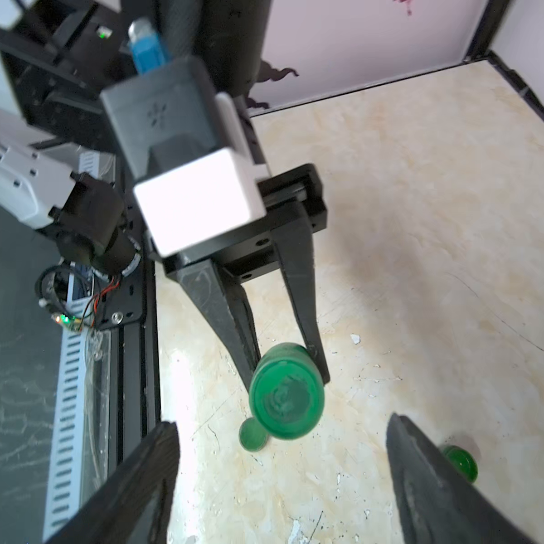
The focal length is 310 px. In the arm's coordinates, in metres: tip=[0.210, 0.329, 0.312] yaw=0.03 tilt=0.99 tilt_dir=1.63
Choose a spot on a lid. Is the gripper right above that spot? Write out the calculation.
Lid: pixel (286, 400)
Going straight down, the gripper lands at: (286, 440)
Gap right in the image: about 0.000 m
Gap up in the image: about 0.014 m
Image right, in the arm's axes = (cos(yaw), sin(yaw)) = (cos(0.03), sin(0.03)) = (1.000, 0.030)
Image up, in the arm's axes = (-sin(yaw), cos(yaw)) = (-0.030, 1.000)
Move = gap right * image right + gap up * image up = 0.000 * (1.000, 0.030) + 0.014 * (-0.030, 1.000) = (0.000, 0.014) m
Goal = tip + move = (0.210, 0.329) + (0.000, 0.014) = (0.210, 0.343) m
Distance to move = sqrt(0.000^2 + 0.014^2) = 0.014 m
Lined up (within 0.02 m)? 0.014 < 0.02, so yes
